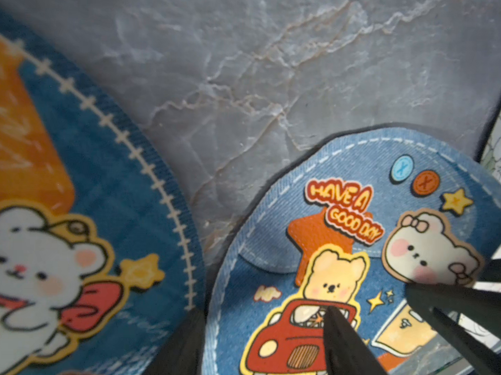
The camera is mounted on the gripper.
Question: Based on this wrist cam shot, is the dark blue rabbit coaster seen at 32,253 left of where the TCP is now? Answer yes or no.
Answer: yes

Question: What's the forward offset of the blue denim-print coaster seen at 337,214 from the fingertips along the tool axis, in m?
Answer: 0.030 meters

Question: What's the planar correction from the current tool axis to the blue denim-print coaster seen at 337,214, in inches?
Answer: 1.5 inches to the right / 1.1 inches up

